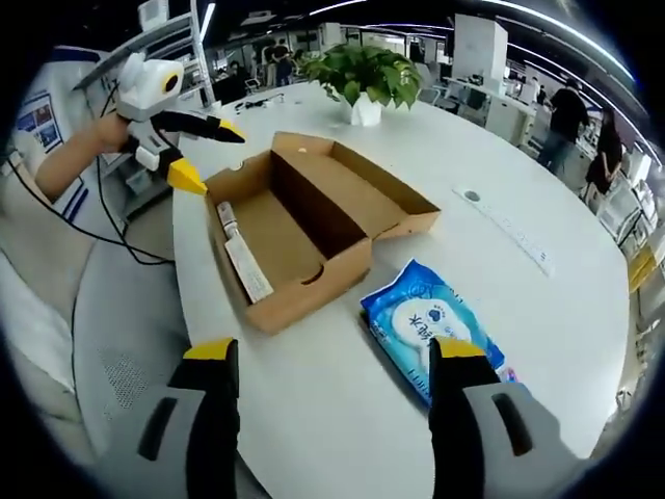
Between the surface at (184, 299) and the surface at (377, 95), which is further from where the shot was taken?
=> The surface at (377, 95) is more distant.
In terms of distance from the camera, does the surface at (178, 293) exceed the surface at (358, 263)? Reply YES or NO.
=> YES
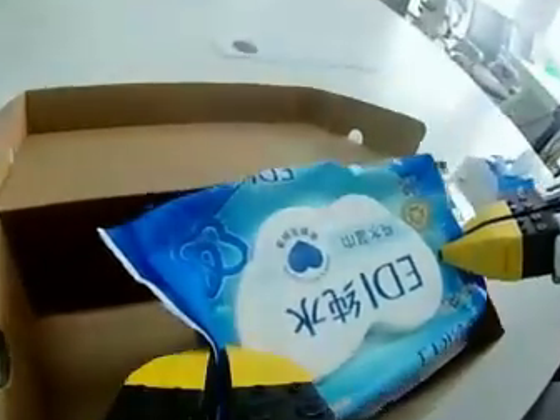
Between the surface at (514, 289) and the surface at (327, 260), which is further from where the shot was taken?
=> The surface at (514, 289) is more distant.
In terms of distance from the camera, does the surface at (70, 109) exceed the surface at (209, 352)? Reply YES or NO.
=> YES
